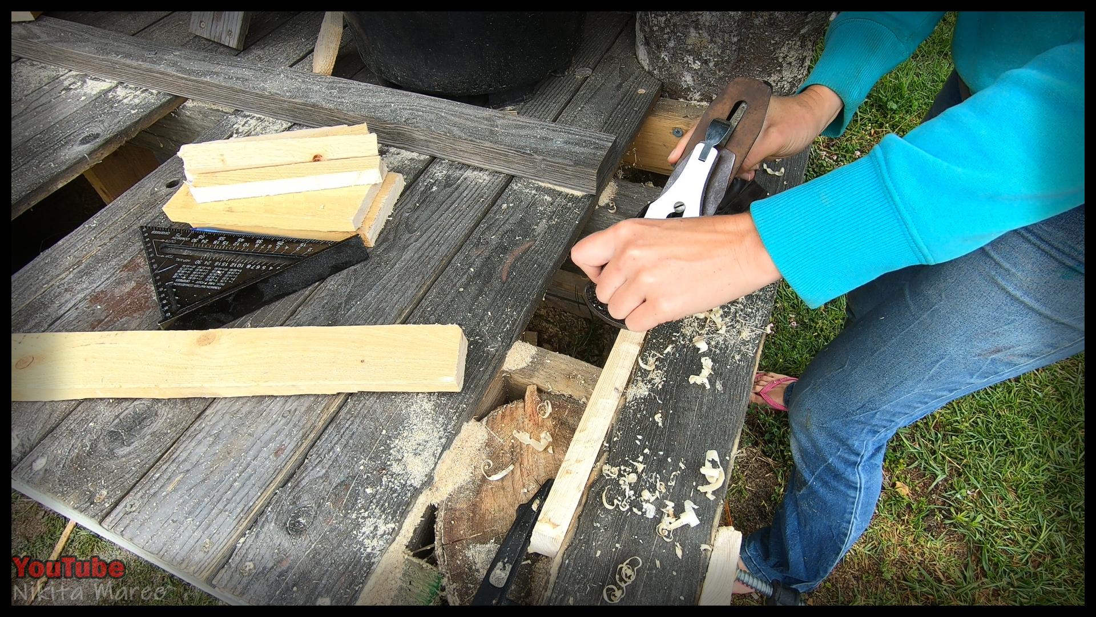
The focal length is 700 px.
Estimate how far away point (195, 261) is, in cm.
71.3
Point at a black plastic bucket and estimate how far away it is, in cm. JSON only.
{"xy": [465, 47], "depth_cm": 84.7}
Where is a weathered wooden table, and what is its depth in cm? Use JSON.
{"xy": [307, 447], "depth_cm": 59.8}
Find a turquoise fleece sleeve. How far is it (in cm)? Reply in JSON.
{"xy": [939, 183], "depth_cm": 47.1}
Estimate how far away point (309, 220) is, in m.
0.718
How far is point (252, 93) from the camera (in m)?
0.877
